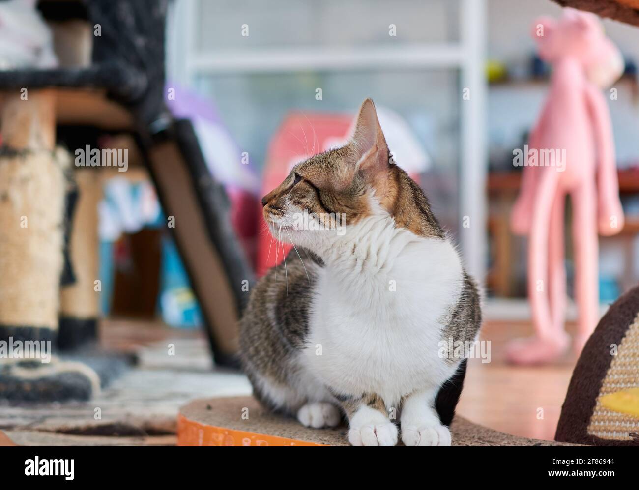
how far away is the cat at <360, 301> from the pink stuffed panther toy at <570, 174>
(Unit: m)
1.08
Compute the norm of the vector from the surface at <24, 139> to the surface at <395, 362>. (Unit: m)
0.77
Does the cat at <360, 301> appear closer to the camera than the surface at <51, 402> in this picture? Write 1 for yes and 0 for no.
1
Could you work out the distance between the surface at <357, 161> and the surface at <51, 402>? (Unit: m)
0.66
